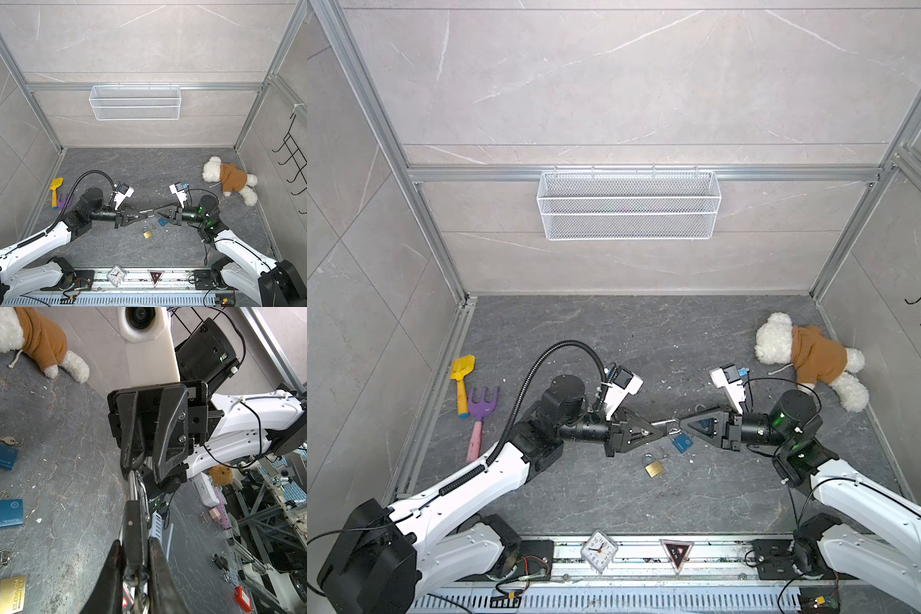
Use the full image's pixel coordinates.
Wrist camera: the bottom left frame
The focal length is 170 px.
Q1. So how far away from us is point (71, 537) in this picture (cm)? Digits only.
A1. 28.8

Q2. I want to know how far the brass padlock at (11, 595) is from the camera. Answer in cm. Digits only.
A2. 19.4

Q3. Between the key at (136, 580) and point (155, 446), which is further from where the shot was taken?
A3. point (155, 446)

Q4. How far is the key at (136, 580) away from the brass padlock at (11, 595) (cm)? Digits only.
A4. 23.3

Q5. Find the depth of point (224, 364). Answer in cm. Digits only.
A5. 21.3

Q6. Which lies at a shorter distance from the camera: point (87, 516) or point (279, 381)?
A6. point (87, 516)

